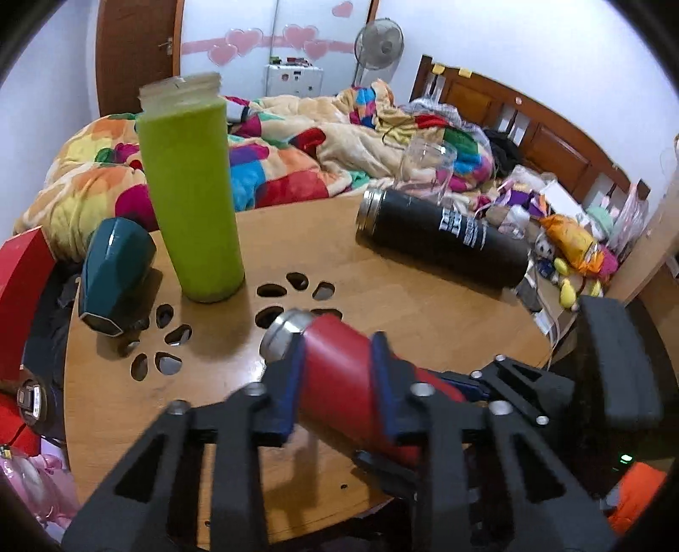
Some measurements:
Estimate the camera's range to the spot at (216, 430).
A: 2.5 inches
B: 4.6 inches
A: 2.5 inches
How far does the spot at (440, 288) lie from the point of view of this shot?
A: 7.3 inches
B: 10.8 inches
B: 10.8 inches
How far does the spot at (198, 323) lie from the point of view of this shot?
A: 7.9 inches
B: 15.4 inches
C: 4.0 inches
A: 7.9 inches
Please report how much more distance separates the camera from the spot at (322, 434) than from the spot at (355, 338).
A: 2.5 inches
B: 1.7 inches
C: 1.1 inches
C: 1.1 inches
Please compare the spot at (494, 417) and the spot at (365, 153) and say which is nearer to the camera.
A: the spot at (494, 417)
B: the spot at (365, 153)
A: the spot at (494, 417)
